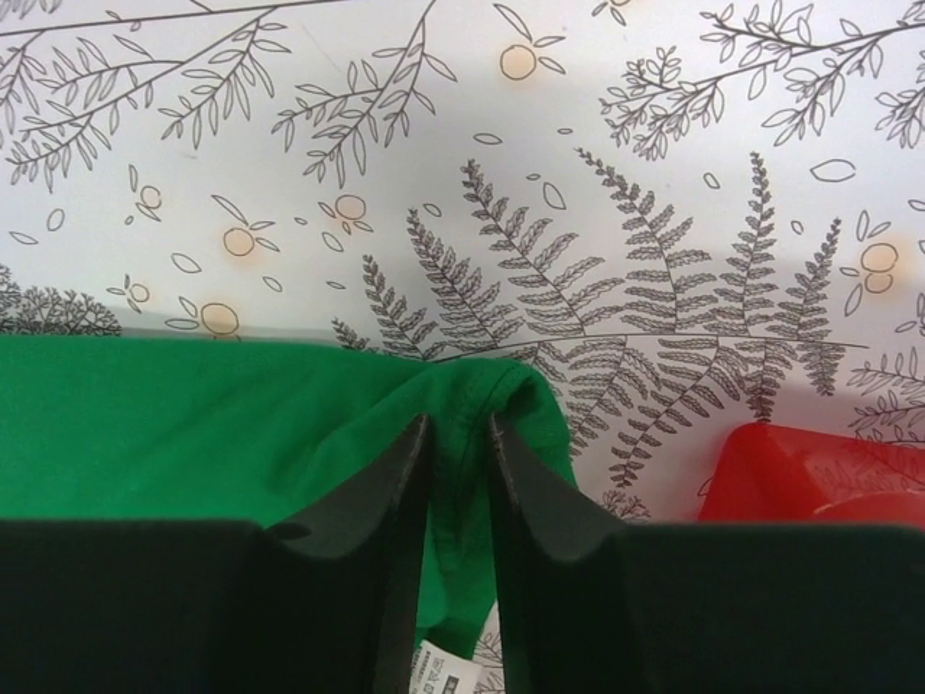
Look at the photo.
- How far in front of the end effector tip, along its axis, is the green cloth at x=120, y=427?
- 1.2 centimetres.
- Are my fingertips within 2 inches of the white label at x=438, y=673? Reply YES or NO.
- NO.
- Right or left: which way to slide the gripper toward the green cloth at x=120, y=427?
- Left.
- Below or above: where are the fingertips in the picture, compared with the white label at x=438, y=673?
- Above.
